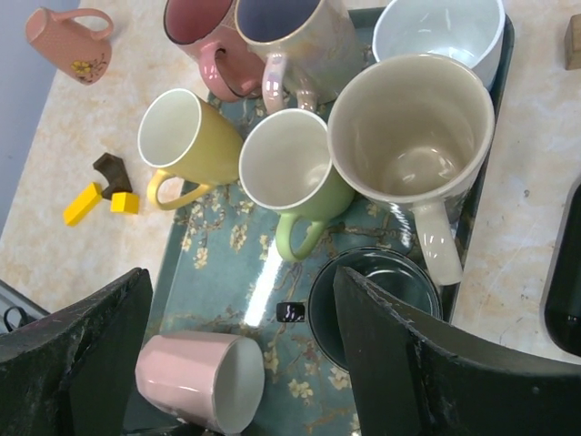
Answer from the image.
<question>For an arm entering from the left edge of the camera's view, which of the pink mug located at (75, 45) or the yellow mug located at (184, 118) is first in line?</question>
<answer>The pink mug.</answer>
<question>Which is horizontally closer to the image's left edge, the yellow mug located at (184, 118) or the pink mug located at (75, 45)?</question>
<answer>The pink mug.</answer>
